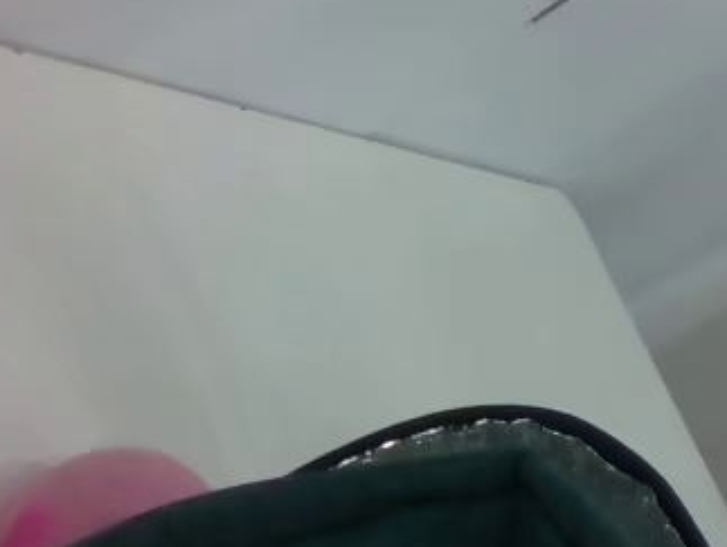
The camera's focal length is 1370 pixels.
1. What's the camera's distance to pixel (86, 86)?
51.8 cm
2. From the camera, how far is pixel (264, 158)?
59.8 cm
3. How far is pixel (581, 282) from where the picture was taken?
84.6 cm
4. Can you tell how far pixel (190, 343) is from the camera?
49.1 cm
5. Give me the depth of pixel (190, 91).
57.1 cm
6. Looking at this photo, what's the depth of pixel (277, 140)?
61.5 cm
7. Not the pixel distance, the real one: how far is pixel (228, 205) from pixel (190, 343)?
8.3 cm
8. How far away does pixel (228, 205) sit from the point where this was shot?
55.6 cm
